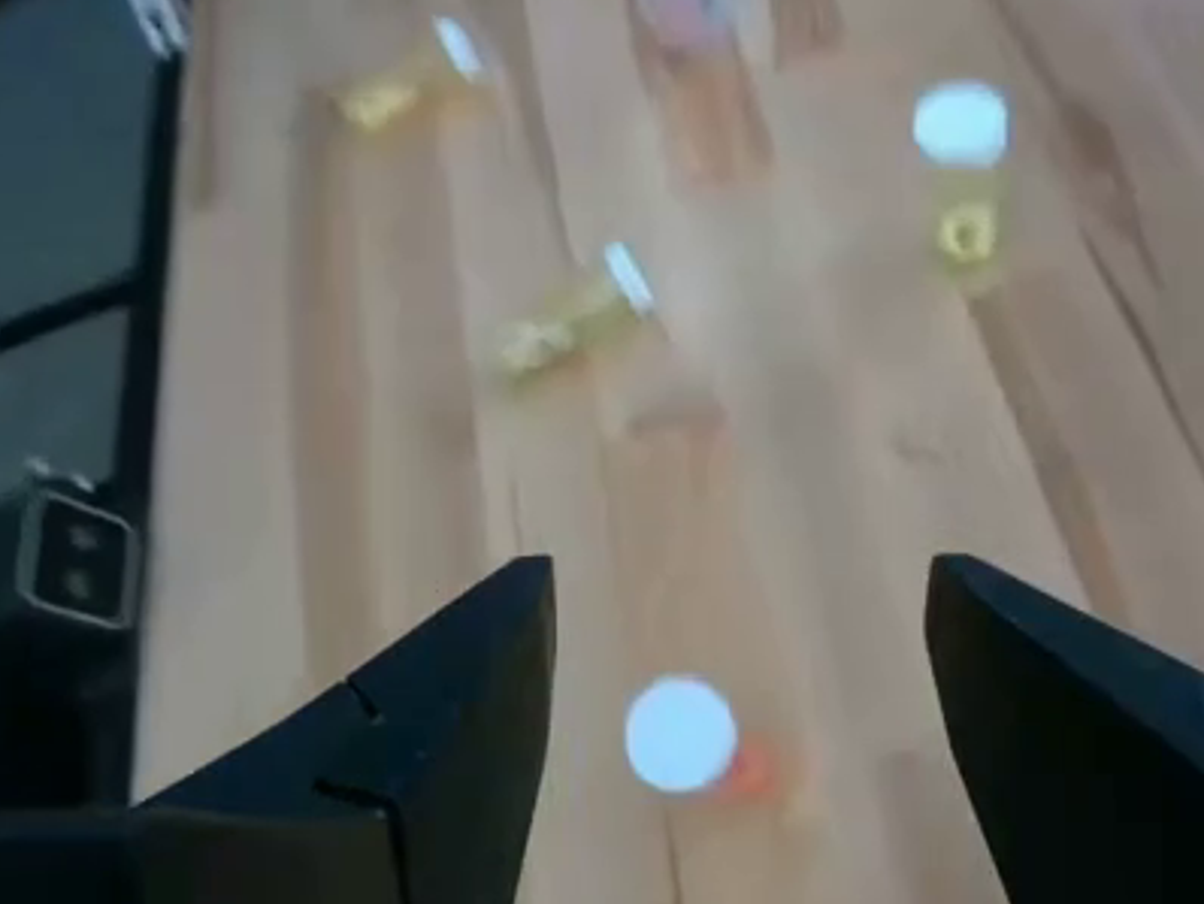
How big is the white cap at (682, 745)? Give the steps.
Actual size ≈ 2.7 cm
Opposite edges: (682, 675), (682, 793)
Size in the image = 793 - 675 = 118 px
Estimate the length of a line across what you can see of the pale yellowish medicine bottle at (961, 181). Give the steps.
Actual size ≈ 6.7 cm
Opposite edges: (961, 83), (961, 282)
Size in the image = 282 - 83 = 199 px
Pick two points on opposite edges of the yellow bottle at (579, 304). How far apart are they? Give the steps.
Actual size ≈ 6.1 cm
Opposite edges: (501, 346), (643, 272)
Size in the image = √((643 - 501)² + (346 - 272)²) = 160 px
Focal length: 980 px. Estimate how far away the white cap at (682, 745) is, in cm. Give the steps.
Depth = focal length · actual size / size in the image = 980 · 2.7 / 118 = 22.4 cm
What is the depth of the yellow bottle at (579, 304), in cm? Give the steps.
Depth = focal length · actual size / size in the image = 980 · 6.1 / 160 = 37.4 cm
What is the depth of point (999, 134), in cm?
28.6
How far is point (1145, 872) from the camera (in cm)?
7.0
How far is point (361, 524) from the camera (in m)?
0.36
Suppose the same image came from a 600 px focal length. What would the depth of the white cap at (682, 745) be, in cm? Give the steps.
Depth = focal length · actual size / size in the image = 600 · 2.7 / 118 = 13.7 cm
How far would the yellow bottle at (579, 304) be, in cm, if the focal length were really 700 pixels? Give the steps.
Depth = focal length · actual size / size in the image = 700 · 6.1 / 160 = 26.7 cm
